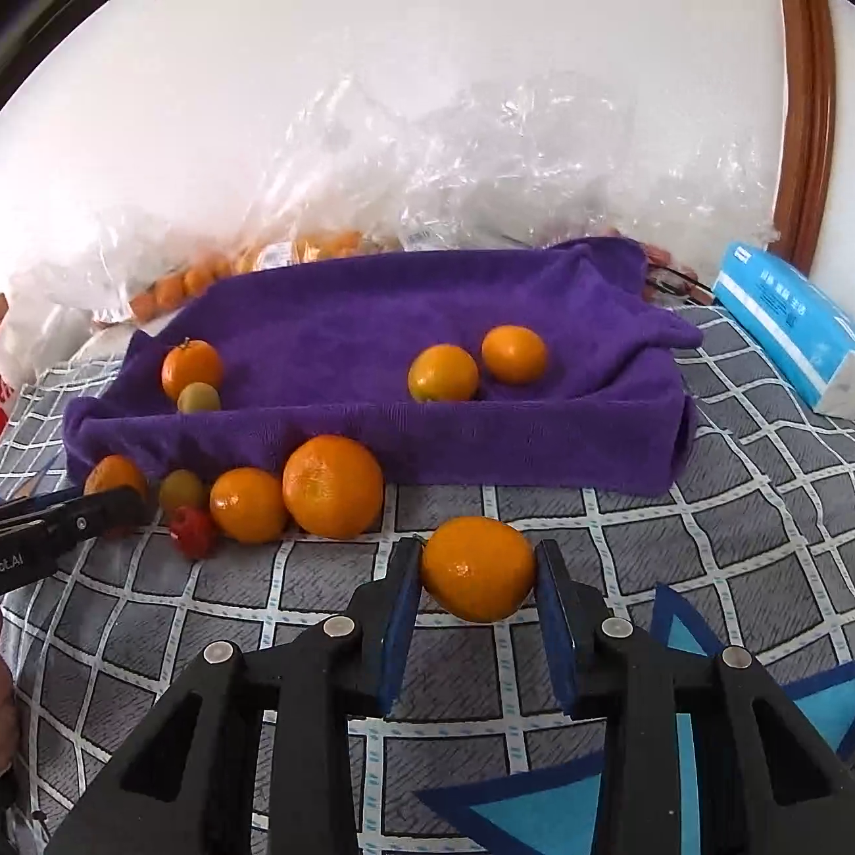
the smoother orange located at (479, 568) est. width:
31 mm.
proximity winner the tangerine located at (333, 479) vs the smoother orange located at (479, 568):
The smoother orange.
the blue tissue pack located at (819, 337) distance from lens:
184 mm.
